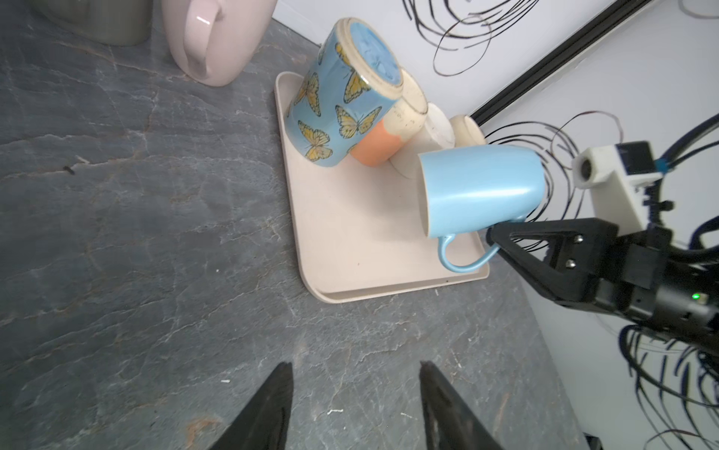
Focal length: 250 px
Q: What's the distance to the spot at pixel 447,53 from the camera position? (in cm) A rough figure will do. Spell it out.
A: fifty-two centimetres
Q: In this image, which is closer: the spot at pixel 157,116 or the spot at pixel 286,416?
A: the spot at pixel 286,416
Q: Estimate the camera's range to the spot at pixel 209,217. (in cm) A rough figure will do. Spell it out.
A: twenty centimetres
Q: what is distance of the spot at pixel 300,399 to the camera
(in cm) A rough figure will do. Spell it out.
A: nineteen centimetres
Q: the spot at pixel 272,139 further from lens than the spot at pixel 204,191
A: yes
